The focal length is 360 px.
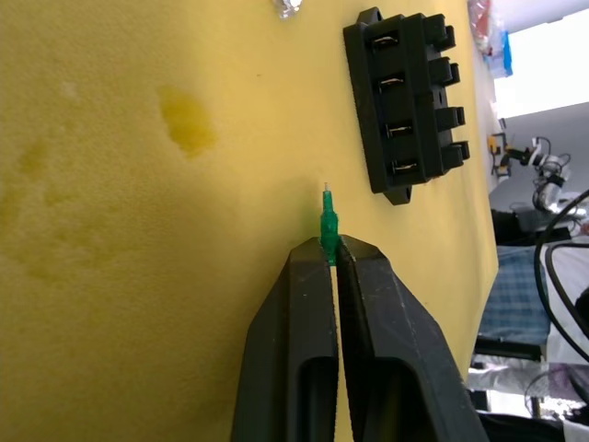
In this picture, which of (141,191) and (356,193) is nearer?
(141,191)

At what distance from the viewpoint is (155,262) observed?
0.07 m

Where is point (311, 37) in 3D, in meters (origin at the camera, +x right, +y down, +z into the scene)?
(0.006, -0.058, 0.117)

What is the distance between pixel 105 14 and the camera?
62mm

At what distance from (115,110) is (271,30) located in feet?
0.18

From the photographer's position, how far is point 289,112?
104 mm

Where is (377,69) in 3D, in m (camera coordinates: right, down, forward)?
(0.031, -0.056, 0.136)

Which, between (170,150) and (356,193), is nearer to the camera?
(170,150)

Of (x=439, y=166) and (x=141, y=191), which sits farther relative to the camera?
(x=439, y=166)

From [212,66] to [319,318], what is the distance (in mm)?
59

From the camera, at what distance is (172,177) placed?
0.07 meters

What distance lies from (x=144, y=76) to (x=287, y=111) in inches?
1.75

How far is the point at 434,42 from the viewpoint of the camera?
135mm

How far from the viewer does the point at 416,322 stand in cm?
6.4

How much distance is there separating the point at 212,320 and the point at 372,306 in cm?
3.3

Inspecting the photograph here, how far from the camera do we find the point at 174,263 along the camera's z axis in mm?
69

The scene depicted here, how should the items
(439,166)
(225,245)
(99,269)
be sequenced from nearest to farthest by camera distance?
(99,269) < (225,245) < (439,166)

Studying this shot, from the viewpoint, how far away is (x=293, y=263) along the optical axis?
7.8 cm

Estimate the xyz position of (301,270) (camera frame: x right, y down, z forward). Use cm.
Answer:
(0.1, 1.1, 7.5)

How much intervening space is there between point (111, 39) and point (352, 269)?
62 mm

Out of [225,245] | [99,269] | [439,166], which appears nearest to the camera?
[99,269]

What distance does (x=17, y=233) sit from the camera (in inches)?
1.96

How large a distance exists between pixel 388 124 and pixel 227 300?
0.10 m
